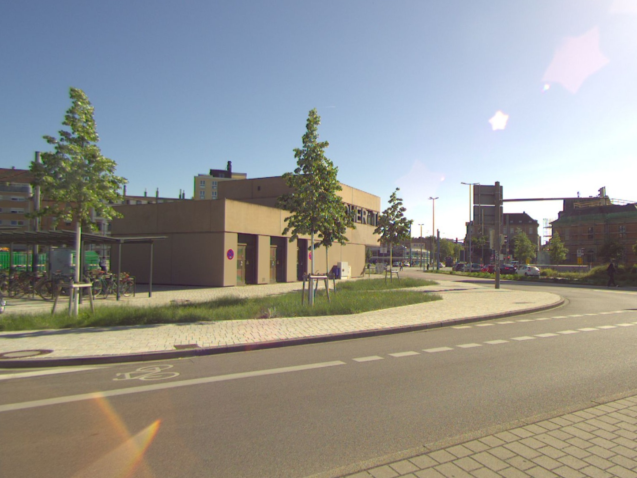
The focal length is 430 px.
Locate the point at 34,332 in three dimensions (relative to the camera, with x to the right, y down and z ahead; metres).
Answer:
(-5.66, 1.81, 9.32)

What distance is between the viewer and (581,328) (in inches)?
341

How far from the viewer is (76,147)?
11.9 m

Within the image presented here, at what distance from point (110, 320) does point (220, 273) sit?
12.6 metres

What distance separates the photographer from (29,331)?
9.49 meters

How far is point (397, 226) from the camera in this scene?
26117mm

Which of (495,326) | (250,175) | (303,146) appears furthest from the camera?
(250,175)

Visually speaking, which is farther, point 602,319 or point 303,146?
point 303,146

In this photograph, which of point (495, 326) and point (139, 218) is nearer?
point (495, 326)

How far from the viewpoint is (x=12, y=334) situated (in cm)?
928

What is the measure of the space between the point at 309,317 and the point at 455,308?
4.34 m

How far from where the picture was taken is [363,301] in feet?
43.5

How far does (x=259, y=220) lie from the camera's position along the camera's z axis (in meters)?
26.6

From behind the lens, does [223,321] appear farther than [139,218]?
No

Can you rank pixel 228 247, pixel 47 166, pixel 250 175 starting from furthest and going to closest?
1. pixel 250 175
2. pixel 228 247
3. pixel 47 166

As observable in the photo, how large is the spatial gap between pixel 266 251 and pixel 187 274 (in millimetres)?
4785

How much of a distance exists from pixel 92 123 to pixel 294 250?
59.9ft

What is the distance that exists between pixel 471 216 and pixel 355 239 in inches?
551

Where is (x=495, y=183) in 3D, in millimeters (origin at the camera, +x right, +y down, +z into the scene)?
(10634, -3197, 25298)

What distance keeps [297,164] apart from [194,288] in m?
10.3

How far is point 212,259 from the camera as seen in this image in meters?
24.0

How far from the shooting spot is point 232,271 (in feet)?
80.2

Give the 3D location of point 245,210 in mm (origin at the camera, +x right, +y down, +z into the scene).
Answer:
(-4106, -1551, 25476)
